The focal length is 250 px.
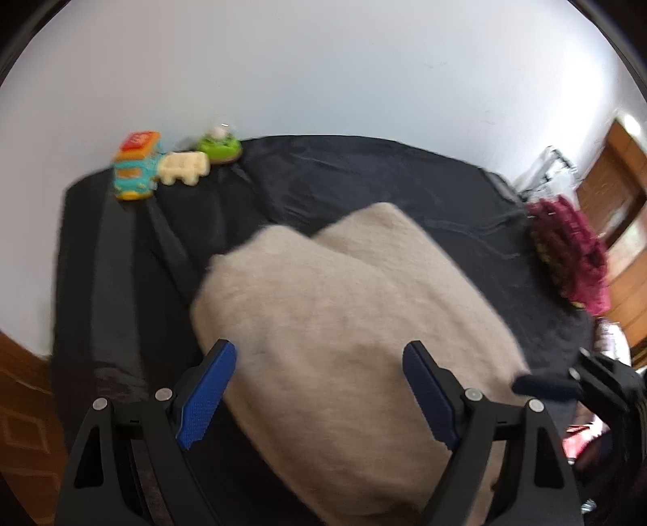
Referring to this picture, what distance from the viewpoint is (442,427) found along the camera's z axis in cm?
6.5

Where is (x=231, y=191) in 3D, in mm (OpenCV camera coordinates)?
(-99, -89, 254)

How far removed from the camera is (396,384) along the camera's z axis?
0.115m

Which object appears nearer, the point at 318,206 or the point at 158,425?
the point at 158,425

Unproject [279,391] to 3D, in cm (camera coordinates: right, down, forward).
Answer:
(-2.1, 6.1, 11.5)

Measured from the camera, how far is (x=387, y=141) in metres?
0.456

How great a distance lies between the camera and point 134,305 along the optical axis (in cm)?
15.2

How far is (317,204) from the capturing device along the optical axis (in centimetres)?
27.7

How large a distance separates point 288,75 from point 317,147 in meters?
0.129

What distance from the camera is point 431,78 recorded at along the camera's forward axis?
13.70 inches

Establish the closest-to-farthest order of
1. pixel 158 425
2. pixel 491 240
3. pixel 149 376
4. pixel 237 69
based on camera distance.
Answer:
pixel 158 425, pixel 149 376, pixel 237 69, pixel 491 240

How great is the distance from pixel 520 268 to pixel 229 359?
0.507 m

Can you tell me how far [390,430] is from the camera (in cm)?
10.1

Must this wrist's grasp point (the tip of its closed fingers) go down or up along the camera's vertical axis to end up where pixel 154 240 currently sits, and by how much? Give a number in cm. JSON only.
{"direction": "up", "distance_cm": 6.2}

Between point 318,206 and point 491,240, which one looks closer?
point 318,206

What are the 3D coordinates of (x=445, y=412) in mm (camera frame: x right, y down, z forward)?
(43, 48, 66)

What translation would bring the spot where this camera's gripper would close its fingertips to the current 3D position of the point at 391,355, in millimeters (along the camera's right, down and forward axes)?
(39, 11, -6)

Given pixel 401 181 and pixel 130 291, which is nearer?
pixel 130 291

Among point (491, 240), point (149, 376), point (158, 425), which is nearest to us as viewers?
point (158, 425)

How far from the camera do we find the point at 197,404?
69mm

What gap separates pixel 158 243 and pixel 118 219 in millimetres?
70

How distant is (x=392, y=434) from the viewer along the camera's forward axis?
0.100 m

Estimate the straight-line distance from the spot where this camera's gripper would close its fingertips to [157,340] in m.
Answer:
0.119

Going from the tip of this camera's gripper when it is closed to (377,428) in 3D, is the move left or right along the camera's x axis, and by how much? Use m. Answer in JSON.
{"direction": "right", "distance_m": 0.029}

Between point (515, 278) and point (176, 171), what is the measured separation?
0.542 metres

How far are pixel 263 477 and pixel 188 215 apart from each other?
236mm

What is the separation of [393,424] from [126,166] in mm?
335
